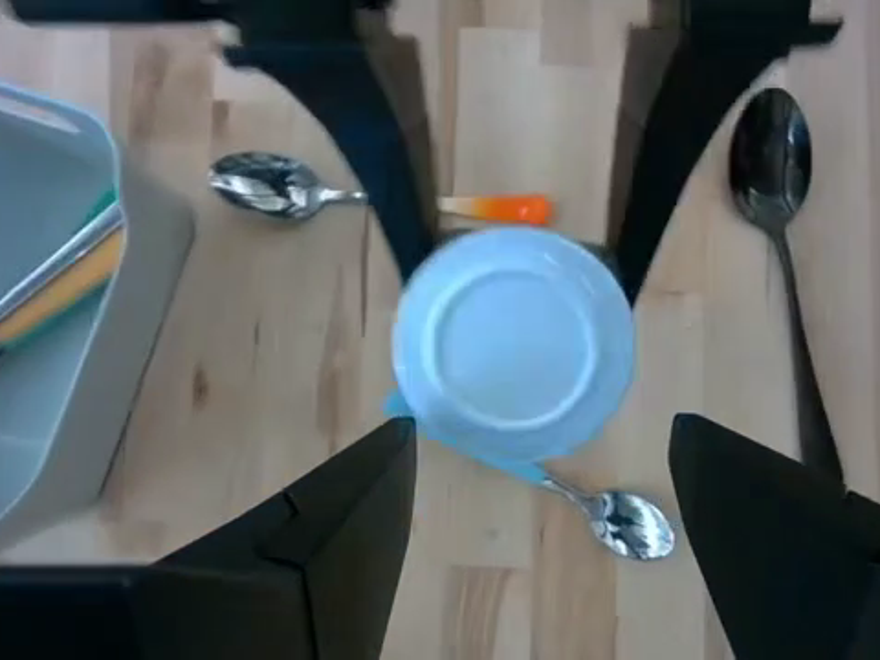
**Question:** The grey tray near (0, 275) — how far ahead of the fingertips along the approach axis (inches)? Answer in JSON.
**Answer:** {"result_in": 7.8}

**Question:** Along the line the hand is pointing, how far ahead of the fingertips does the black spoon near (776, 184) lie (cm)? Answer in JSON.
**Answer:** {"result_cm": 20.6}

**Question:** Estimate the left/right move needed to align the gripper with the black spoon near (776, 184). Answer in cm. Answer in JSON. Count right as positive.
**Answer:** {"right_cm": 13.1}

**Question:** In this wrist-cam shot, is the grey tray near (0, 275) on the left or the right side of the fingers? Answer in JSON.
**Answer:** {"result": "left"}

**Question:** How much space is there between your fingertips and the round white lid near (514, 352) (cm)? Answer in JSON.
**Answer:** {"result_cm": 1.7}

